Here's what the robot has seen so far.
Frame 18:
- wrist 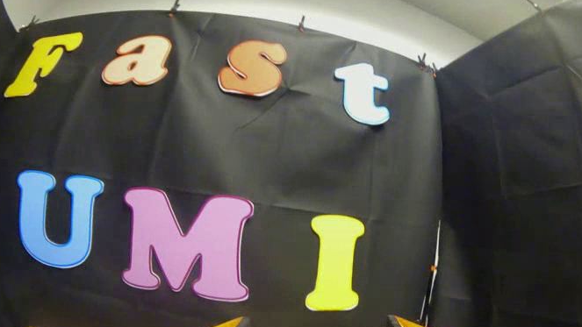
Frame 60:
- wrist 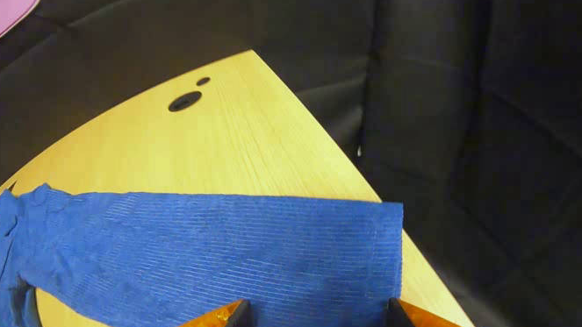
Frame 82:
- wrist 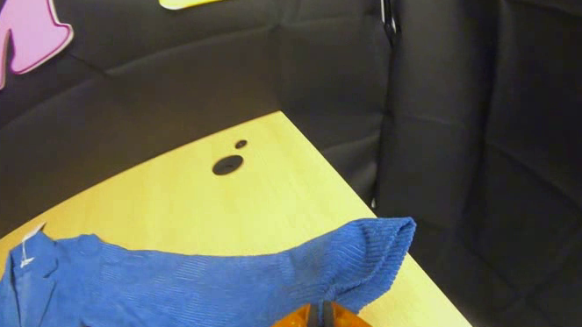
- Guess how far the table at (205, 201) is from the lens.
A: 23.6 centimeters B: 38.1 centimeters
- B: 38.1 centimeters
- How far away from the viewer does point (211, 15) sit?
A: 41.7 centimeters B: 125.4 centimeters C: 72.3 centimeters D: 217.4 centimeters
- A: 41.7 centimeters
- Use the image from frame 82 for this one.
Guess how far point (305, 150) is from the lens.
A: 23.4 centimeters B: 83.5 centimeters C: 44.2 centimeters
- C: 44.2 centimeters
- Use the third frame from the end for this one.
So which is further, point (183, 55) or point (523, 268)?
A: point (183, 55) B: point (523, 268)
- A: point (183, 55)
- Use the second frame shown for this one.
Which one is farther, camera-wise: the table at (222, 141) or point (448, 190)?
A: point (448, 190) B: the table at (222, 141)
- A: point (448, 190)
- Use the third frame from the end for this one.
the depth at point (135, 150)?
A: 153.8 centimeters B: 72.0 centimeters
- B: 72.0 centimeters
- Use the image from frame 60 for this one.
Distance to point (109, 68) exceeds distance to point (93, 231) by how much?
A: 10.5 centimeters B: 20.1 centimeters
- B: 20.1 centimeters
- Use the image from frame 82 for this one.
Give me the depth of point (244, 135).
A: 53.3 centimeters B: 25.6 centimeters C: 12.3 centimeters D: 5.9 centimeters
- A: 53.3 centimeters
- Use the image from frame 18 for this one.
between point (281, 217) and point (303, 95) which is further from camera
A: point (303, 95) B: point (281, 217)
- A: point (303, 95)
